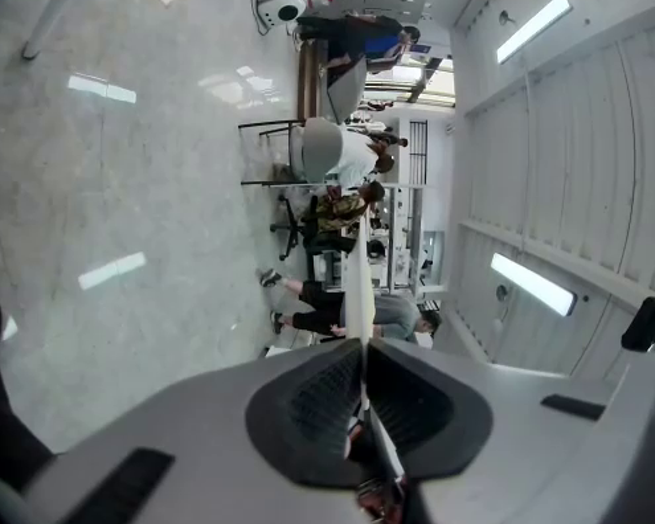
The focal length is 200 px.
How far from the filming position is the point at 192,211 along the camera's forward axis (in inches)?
35.04

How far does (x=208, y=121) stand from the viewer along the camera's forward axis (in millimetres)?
865

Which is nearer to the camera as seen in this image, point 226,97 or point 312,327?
point 226,97

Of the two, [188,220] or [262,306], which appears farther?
[262,306]

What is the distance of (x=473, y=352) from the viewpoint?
2250 millimetres

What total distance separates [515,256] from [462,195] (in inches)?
57.50

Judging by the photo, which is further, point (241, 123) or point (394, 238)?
point (394, 238)

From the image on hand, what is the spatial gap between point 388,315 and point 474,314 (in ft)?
6.92

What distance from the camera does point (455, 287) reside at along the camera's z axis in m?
3.07

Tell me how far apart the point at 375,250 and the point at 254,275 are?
110.6 centimetres

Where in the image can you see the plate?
(357, 283)

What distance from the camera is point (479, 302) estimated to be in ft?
7.84

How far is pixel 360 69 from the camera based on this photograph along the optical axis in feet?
7.74

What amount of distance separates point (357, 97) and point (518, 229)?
348.4 centimetres

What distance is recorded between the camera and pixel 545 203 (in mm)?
1171

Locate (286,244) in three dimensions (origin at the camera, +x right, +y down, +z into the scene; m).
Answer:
(-0.432, -0.183, 2.089)

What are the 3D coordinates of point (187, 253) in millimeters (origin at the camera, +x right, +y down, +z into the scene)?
(-670, -28, 879)

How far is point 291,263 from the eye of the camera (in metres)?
2.26
